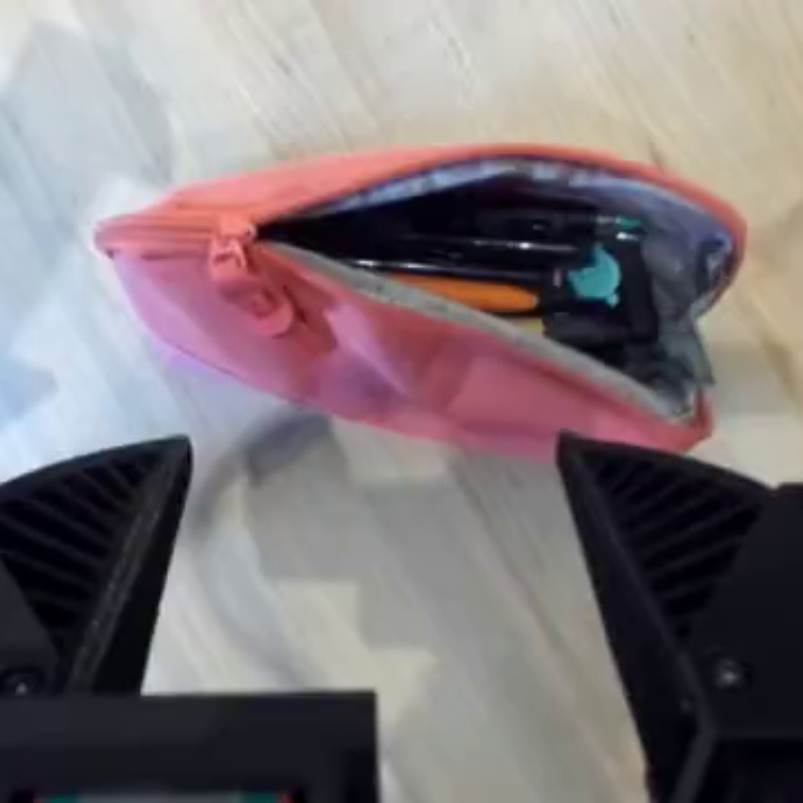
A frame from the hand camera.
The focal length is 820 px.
How long do you think the bag at 420,335 is? A rough figure will do.

22 cm

Range to the orange pen at 478,291? A rough figure will do.

30 cm

What depth would a depth sensor at the camera report for the bag at 420,335? A rough figure will do.

27 cm

